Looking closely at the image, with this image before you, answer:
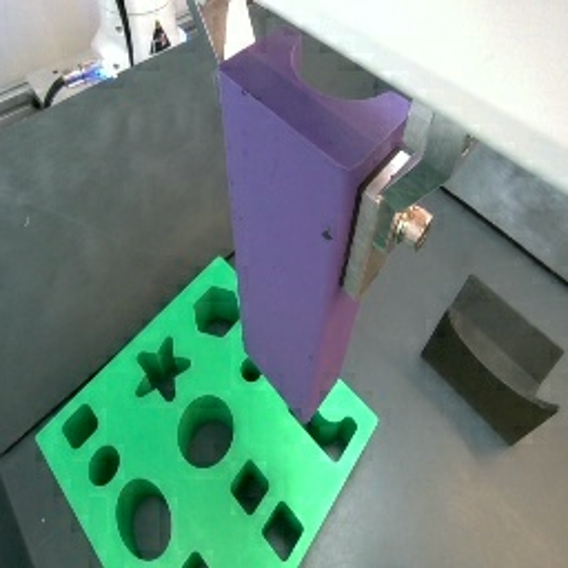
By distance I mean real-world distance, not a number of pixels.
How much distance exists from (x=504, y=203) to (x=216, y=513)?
524 mm

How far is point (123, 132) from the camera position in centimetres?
39.0

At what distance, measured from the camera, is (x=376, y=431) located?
0.38 metres

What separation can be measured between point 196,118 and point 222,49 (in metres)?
0.33

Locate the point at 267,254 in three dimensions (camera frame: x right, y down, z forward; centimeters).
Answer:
(-0.5, -1.1, 16.2)

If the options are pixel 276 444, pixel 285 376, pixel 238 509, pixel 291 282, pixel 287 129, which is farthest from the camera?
pixel 276 444

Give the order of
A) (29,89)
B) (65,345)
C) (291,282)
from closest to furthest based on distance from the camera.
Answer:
(291,282) → (65,345) → (29,89)

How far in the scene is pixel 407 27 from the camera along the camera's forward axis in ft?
0.22

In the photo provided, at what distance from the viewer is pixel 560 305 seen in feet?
1.56

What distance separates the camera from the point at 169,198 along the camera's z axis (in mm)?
425

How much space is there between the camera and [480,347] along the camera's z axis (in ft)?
1.42

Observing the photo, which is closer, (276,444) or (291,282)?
(291,282)

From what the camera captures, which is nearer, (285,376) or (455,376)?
(285,376)

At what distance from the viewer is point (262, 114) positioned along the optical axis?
120 mm

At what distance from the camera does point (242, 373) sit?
36.6 cm

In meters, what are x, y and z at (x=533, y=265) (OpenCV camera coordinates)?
(0.379, -0.024, 0.509)

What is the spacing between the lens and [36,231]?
1.129 feet

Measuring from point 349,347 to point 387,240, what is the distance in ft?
1.06

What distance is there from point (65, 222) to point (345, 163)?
1.155 feet

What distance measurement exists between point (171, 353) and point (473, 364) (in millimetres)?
329

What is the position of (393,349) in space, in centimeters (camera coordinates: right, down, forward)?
(14.5, 5.9, 43.1)

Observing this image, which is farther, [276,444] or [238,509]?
[276,444]

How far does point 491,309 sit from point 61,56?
2.611ft
